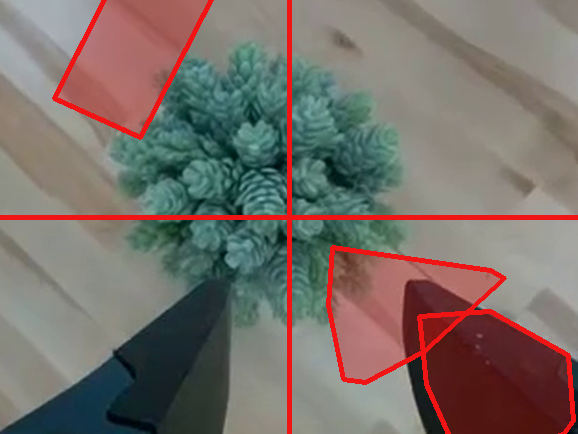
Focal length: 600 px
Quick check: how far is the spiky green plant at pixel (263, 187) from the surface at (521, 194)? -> The distance is about 0.192 meters.
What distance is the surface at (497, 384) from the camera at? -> I'd estimate 0.074 meters.
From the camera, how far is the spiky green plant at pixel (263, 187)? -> The camera is 0.266 meters from the spiky green plant at pixel (263, 187).
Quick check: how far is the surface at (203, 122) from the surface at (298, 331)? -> The distance is about 0.167 meters.
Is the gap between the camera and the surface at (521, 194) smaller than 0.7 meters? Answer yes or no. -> Yes
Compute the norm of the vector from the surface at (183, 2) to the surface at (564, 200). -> Approximately 0.284 meters.
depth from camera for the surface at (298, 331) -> The surface at (298, 331) sits about 0.400 meters away.
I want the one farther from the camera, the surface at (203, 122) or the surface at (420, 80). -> The farther one is the surface at (420, 80).
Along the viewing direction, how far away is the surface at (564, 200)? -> Close to 0.373 meters.
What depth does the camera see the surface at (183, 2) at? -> Approximately 0.418 meters.
